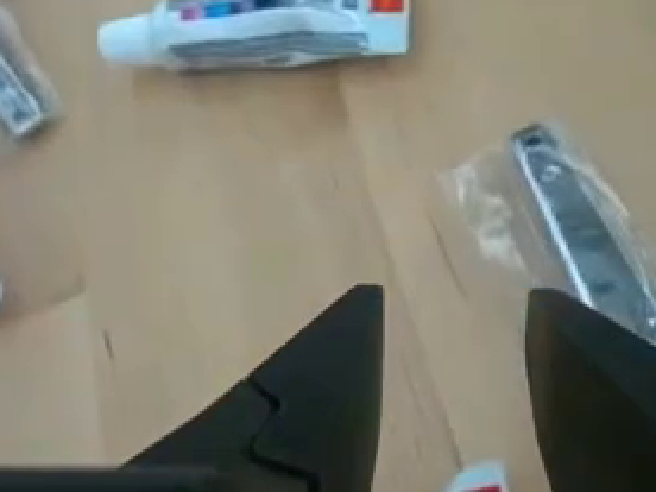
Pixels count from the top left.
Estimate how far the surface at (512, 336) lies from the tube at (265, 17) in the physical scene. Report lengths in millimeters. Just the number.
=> 120
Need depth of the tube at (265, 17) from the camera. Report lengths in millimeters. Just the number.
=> 233
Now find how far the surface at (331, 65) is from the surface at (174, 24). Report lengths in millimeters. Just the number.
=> 50
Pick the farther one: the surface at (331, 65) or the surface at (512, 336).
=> surface at (331, 65)
